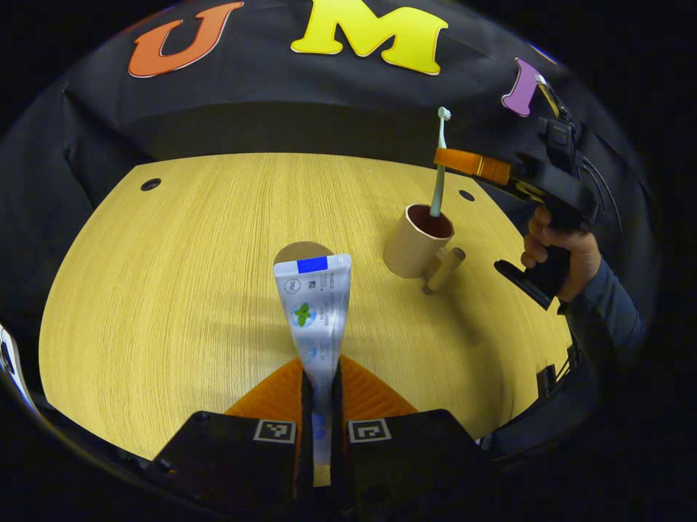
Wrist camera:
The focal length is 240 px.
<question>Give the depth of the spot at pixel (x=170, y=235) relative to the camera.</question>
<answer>0.308 metres</answer>
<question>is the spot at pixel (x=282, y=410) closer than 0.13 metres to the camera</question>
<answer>Yes</answer>
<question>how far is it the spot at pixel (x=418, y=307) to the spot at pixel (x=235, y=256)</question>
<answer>0.281 metres</answer>
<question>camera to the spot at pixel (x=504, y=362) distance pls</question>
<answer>0.285 metres</answer>
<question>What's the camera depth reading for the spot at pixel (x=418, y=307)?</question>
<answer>0.321 metres</answer>
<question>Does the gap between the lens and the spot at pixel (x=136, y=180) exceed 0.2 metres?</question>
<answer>Yes</answer>
